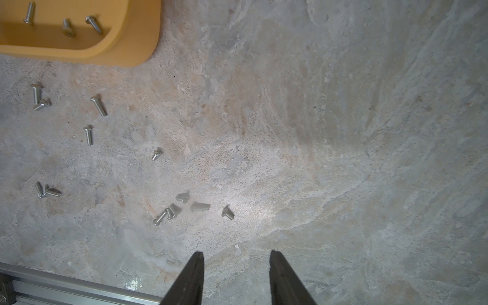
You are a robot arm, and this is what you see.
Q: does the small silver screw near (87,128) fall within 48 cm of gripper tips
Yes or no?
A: Yes.
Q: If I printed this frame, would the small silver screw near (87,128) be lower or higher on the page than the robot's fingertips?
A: Higher.
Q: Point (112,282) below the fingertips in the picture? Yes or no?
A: Yes.
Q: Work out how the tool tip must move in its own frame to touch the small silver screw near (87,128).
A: Left: 19.8 cm, up: 2.4 cm, forward: 15.5 cm.
